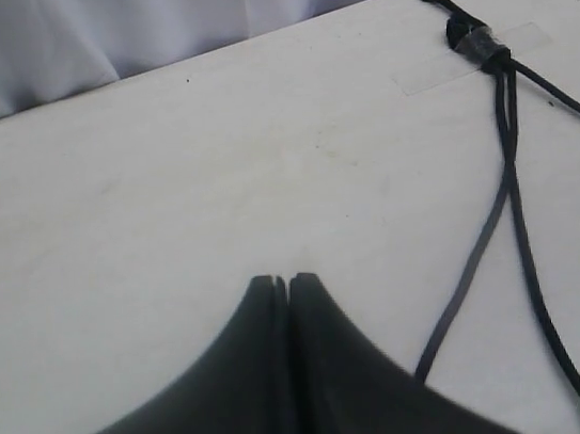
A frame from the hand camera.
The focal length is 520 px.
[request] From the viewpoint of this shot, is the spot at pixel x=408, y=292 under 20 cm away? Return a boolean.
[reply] False
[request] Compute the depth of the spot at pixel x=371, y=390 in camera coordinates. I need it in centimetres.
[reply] ~7 cm.
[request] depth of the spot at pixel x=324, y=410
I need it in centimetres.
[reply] ~7 cm.
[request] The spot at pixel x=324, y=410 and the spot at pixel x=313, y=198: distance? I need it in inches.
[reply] ~13 in.
